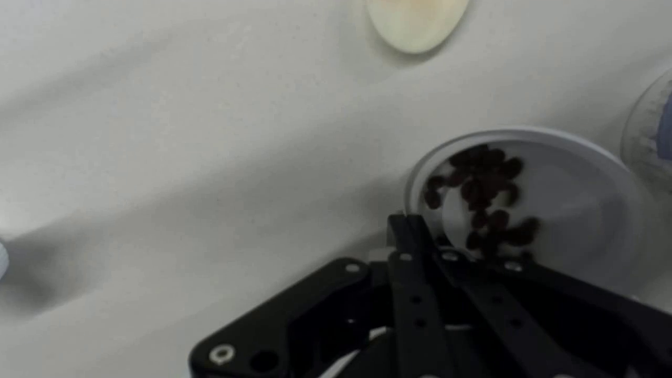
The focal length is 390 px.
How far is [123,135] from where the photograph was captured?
0.134 m

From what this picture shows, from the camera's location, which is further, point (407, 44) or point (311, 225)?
point (311, 225)

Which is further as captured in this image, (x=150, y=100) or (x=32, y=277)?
(x=32, y=277)

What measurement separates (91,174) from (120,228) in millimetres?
24

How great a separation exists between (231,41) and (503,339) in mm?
117

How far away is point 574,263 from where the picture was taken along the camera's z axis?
176 millimetres

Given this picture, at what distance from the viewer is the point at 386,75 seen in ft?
0.472

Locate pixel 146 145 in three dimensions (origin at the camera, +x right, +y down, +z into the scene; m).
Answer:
(-0.068, -0.016, 0.137)

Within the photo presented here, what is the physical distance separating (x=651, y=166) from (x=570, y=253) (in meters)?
0.052

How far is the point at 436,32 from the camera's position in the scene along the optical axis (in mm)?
131

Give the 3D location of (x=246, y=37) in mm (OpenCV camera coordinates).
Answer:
(-30, -51, 128)

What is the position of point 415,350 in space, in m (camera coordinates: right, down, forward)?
(0.015, 0.032, 0.077)

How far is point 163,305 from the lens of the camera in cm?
17.2

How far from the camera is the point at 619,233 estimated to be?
16.7 centimetres

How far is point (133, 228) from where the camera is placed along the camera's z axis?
0.497 feet

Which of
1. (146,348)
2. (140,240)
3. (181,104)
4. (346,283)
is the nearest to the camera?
(346,283)

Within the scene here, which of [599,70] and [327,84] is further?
[599,70]

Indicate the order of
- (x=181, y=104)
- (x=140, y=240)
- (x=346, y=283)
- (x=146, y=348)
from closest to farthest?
(x=346, y=283) → (x=181, y=104) → (x=140, y=240) → (x=146, y=348)

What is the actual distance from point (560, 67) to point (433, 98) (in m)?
0.055

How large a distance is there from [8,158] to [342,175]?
117 mm

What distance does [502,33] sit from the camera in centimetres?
14.6

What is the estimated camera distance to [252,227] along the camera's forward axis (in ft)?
0.532

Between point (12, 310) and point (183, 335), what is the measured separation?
6.8cm
